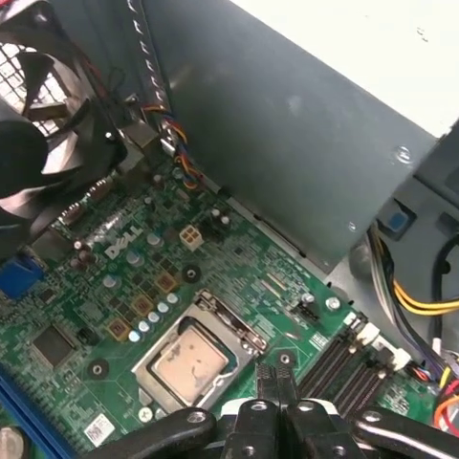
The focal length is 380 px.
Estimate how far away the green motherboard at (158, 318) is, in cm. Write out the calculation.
Physical size: about 15.8 cm
Edge pixels: (62, 433), (243, 217)
Apparent size = sqrt((243 - 62)^2 + (433 - 217)^2) = 282 px
Distance from the camera = focal length * physical size / apparent size = 380 * 15.8 / 282 = 21.3 cm
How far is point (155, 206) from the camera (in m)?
0.245
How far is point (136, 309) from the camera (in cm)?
21.5
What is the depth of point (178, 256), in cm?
23.5
